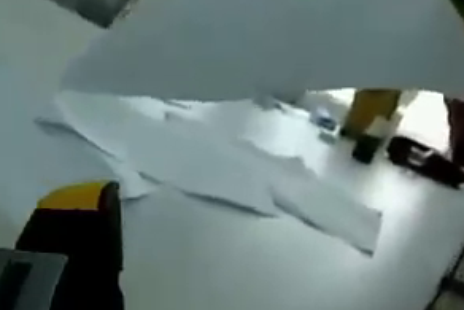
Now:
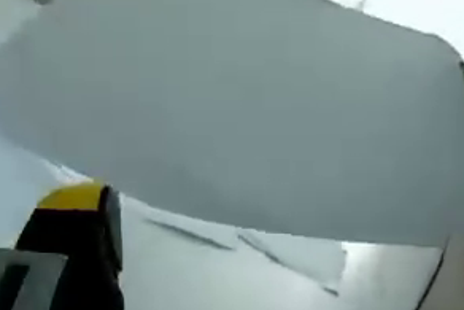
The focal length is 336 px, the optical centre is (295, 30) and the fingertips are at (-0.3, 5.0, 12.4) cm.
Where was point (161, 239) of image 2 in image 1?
[200, 211]
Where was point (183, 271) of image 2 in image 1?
[222, 238]
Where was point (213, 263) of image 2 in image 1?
[249, 232]
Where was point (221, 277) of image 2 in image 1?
[258, 242]
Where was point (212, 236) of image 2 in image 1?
[250, 204]
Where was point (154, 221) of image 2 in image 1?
[196, 194]
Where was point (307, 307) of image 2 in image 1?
[340, 273]
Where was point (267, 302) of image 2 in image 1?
[300, 270]
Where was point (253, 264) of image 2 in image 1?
[288, 230]
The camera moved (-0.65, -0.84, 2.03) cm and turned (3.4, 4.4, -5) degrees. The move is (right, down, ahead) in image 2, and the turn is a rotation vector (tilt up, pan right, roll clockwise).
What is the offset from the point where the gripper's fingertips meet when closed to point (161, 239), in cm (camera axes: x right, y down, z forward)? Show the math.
Match in image 1: (200, 211)
Lens distortion: too large to triangulate
Depth by eye ≈ 24.1 cm
Right of the camera ≈ -12.1 cm
Down from the camera ≈ 18.8 cm
Offset = (right, down, depth) − fingertips = (-12.1, 18.8, 24.1) − (-0.3, 5.0, 12.4) = (-11.8, 13.8, 11.7) cm
If I closed now, would that point be between the fingertips? no
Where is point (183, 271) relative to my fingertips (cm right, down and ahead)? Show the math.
Match in image 1: (222, 238)
Lens distortion: too large to triangulate
Depth by eye ≈ 21.1 cm
Right of the camera ≈ -9.2 cm
Down from the camera ≈ 19.7 cm
Offset = (right, down, depth) − fingertips = (-9.2, 19.7, 21.1) − (-0.3, 5.0, 12.4) = (-8.9, 14.7, 8.7) cm
If I closed now, would that point be between the fingertips? no
